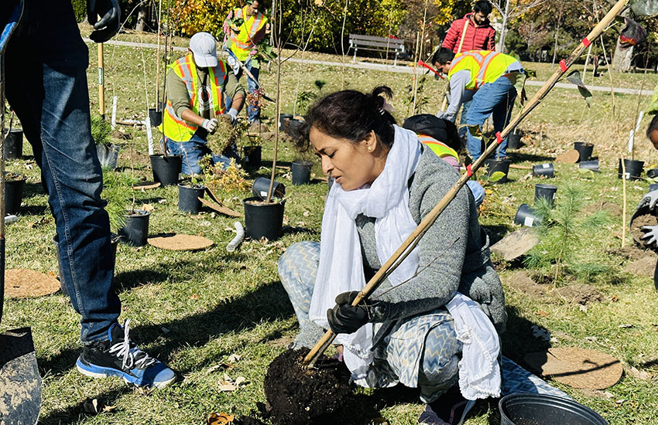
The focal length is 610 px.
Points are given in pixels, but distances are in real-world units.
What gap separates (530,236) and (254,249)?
2.06 meters

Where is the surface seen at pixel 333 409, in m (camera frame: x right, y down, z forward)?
(0.02, 0.74, 2.30)

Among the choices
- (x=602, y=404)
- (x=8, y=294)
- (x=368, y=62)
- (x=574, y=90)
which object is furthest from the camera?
(x=368, y=62)

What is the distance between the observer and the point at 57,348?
2871 millimetres

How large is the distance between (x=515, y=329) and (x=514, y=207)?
3.09 meters

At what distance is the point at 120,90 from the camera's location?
11625 millimetres

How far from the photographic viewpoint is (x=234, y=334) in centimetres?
318

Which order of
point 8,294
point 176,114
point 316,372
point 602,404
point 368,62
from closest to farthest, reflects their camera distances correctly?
point 316,372, point 602,404, point 8,294, point 176,114, point 368,62

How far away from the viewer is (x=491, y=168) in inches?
292

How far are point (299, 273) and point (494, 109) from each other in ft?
18.6

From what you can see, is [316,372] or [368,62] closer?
[316,372]

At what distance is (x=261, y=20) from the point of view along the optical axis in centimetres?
892

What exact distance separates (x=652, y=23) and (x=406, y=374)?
52.6 ft

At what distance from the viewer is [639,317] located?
12.2 ft

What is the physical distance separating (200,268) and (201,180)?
2.11 m

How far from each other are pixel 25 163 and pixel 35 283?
10.7 feet

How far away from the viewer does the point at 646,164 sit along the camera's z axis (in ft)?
29.9

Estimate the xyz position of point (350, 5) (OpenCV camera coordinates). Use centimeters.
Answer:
(59, -576, 1703)

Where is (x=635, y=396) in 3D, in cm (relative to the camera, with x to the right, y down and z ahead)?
(142, 86, 284)

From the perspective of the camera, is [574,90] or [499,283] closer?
[499,283]

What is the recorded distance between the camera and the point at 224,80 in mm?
6559

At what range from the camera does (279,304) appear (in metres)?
3.60

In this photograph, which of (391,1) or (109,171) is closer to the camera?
(109,171)
